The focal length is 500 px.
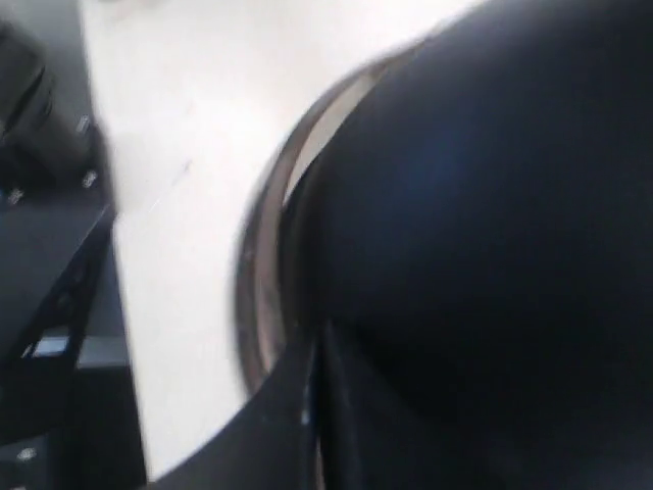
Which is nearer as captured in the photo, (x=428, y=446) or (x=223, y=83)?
(x=428, y=446)

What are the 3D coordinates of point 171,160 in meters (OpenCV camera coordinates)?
(-0.162, -0.067, 0.533)

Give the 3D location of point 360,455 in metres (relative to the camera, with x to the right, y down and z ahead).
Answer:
(0.005, 0.030, 0.066)

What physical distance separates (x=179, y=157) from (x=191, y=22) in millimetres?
201

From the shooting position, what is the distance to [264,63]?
0.595 m

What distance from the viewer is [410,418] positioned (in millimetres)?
77

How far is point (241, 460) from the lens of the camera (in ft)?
0.212

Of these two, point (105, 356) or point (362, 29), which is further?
point (362, 29)

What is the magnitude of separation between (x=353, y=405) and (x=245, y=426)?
0.017 metres

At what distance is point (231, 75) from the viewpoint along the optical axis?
587 millimetres

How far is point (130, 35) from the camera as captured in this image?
0.615m

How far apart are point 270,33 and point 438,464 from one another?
2.034 feet

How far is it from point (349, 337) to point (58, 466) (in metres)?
0.390

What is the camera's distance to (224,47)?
1.996 ft

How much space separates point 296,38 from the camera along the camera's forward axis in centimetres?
61.5

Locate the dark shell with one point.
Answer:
[490, 204]

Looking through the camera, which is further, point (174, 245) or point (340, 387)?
point (174, 245)

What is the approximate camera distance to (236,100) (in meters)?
0.569
